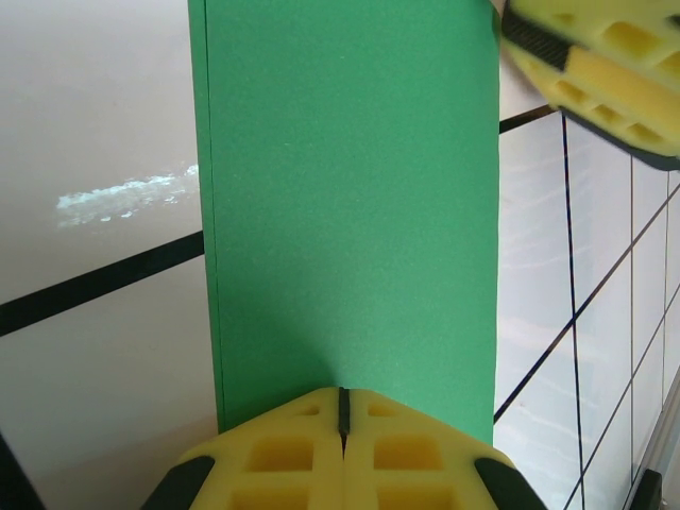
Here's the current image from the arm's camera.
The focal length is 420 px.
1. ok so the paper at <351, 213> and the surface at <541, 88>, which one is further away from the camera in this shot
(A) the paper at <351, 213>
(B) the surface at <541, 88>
B
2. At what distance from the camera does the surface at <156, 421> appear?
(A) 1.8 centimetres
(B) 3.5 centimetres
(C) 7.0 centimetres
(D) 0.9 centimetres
C
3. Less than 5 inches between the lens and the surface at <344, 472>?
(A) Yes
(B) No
A
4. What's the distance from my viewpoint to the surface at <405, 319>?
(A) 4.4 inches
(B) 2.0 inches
A
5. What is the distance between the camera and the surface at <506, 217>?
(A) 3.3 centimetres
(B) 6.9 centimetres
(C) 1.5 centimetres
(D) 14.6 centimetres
D
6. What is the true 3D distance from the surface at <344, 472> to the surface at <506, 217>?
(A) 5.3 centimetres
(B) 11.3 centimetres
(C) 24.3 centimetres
B
